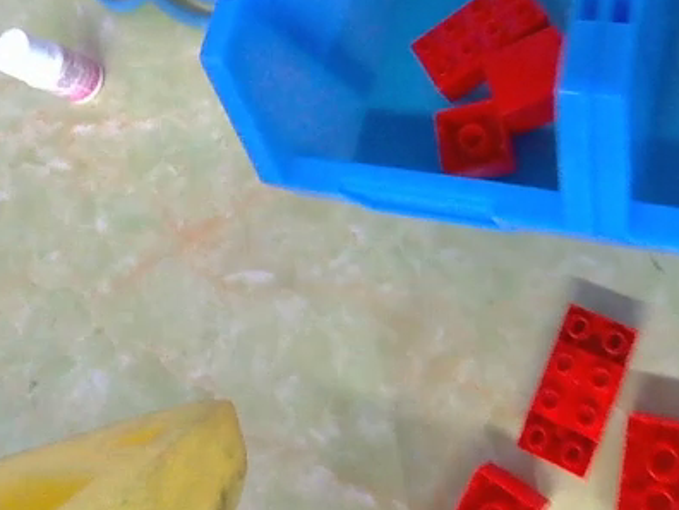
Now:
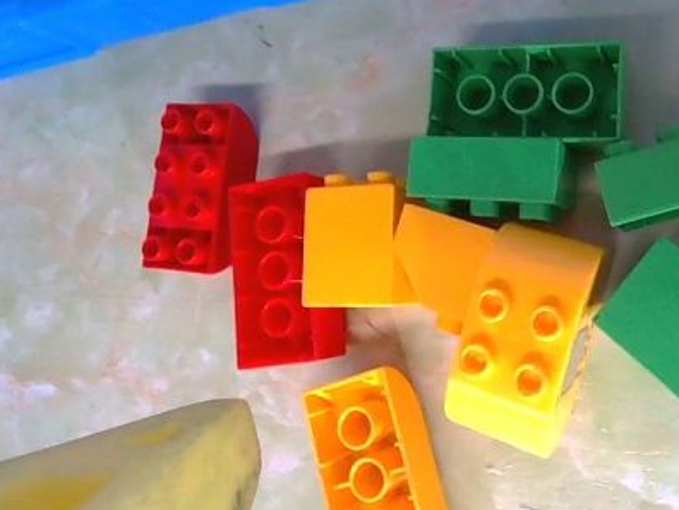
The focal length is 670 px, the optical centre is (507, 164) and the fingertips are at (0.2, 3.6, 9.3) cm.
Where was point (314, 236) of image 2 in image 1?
out of view
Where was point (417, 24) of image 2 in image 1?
out of view
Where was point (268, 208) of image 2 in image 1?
[661, 445]
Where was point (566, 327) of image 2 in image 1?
out of view
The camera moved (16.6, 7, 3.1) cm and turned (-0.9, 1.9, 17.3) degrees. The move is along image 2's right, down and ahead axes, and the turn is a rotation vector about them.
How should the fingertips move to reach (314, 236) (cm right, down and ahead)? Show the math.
Match in image 1: out of view, so can't triangulate
Estimated depth ~ 21.6 cm
Right of the camera = (x - centre x) * depth / focal length = (314 - 507) * 21.6 / 670 = -6.2 cm
Down from the camera = (y - centre y) * depth / focal length = (236 - 164) * 21.6 / 670 = 2.3 cm
From the fingertips = (right, down, depth) - fingertips = (-6.2, 2.3, 21.6) - (0.2, 3.6, 9.3) = (-6.4, -1.3, 12.3) cm
If I closed now, would that point be between the fingertips? no
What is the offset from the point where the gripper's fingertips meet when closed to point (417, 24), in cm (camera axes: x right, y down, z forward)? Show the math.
Match in image 1: out of view, so can't triangulate
Estimated depth ~ 25.3 cm
Right of the camera = (x - centre x) * depth / focal length = (417 - 507) * 25.3 / 670 = -3.4 cm
Down from the camera = (y - centre y) * depth / focal length = (24 - 164) * 25.3 / 670 = -5.3 cm
From the fingertips = (right, down, depth) - fingertips = (-3.4, -5.3, 25.3) - (0.2, 3.6, 9.3) = (-3.6, -8.9, 16.0) cm
If I closed now, would that point be between the fingertips? no
